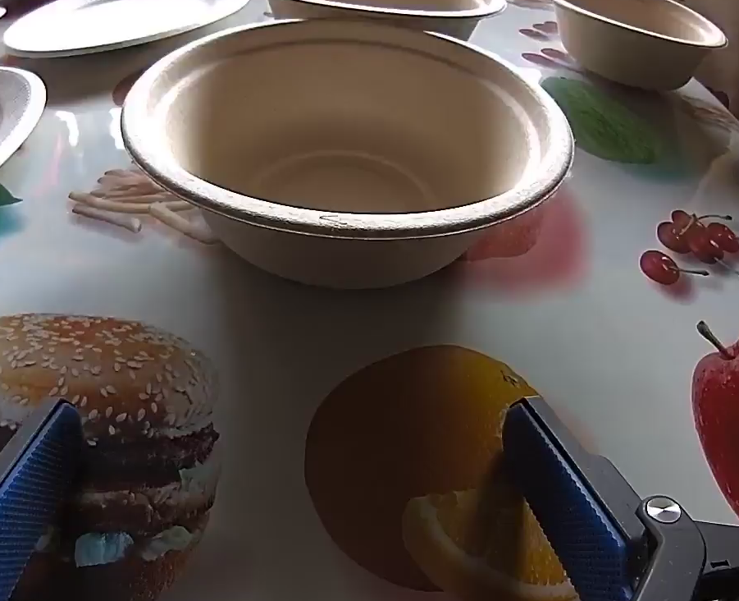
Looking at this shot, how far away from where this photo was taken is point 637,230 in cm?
18.3

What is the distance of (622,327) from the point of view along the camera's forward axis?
0.15 m

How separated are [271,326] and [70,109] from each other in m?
0.17

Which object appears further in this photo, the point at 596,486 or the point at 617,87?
the point at 617,87

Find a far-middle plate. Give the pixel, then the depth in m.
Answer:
[129,11], 0.291 m

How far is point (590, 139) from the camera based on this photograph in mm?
226

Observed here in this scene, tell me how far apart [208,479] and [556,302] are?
0.11m

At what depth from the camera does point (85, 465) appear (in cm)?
10.3

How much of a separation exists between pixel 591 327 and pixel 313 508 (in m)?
0.10

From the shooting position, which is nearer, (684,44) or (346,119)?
(346,119)

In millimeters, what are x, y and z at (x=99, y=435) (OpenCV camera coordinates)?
(-65, 35, 109)

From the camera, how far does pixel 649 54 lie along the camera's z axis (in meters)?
0.23

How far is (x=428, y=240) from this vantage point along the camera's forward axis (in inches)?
4.33

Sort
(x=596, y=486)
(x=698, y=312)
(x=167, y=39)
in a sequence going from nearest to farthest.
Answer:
(x=596, y=486) → (x=698, y=312) → (x=167, y=39)

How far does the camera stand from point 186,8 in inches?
11.37

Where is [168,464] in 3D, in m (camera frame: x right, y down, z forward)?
(-0.045, 0.039, 0.107)

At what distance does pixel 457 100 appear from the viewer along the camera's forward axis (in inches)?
6.80

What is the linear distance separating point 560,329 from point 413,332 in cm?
4.7
